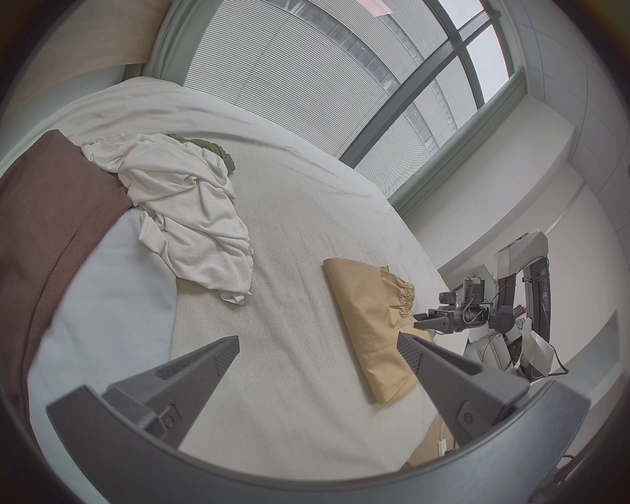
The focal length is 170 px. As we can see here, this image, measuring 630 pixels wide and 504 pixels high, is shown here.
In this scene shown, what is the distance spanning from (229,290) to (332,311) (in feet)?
0.531

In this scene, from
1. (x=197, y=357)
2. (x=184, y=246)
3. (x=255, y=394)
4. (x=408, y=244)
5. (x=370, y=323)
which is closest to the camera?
(x=197, y=357)

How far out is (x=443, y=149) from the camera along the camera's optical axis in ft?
4.209

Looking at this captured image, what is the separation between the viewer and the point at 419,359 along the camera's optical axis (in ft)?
0.221

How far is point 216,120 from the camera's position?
43.0 cm

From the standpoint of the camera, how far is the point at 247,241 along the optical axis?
230 millimetres

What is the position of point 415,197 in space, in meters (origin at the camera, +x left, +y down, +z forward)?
(-1.132, -0.617, 1.682)

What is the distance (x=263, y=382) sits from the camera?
5.69 inches

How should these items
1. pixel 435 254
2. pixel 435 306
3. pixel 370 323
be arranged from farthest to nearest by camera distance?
1. pixel 435 254
2. pixel 435 306
3. pixel 370 323

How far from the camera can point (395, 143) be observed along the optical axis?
125.1 centimetres

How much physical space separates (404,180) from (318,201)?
162.5cm

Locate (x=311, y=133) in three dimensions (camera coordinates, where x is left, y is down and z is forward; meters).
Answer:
(0.019, -0.896, 1.119)

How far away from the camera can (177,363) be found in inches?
1.82

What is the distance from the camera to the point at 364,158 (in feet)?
4.362

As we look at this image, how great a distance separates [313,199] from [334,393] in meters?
0.435

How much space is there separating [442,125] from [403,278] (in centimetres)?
171.9

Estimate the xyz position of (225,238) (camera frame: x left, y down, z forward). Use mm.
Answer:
(110, -17, 195)

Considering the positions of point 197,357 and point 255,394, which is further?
point 255,394

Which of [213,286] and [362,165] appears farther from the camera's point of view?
[362,165]

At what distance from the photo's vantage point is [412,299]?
0.365 meters

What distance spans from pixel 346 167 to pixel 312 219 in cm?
100.0

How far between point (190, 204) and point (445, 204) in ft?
7.140

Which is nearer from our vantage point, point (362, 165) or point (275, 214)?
point (275, 214)
